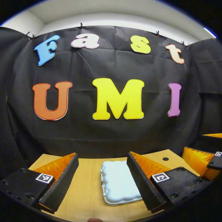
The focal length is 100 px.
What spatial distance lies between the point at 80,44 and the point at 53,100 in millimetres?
517

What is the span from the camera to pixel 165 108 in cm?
65.1

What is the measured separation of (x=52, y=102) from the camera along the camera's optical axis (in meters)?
0.572

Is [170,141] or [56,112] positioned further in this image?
[170,141]

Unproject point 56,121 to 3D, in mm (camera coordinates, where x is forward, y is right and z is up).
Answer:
(578, -359, -73)

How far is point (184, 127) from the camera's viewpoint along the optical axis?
70.8 centimetres

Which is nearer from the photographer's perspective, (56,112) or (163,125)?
(56,112)

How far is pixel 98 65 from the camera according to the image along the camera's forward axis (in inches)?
23.17

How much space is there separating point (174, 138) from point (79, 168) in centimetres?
79.1

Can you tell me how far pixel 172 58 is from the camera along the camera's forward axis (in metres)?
0.629

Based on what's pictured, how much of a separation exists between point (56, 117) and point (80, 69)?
391 millimetres

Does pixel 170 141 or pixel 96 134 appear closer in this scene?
pixel 96 134

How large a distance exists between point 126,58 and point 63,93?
1.679 ft

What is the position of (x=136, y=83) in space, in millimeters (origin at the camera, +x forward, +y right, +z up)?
(623, 174, 211)

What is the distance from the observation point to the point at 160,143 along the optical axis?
27.41 inches

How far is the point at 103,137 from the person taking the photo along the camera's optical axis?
0.621 metres

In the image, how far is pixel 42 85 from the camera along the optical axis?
54.9cm

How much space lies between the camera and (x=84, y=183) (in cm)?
37.3

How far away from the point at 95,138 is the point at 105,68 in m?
0.531

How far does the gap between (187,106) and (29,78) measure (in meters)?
1.307

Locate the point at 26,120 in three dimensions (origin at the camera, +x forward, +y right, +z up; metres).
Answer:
(0.524, -0.612, -0.070)
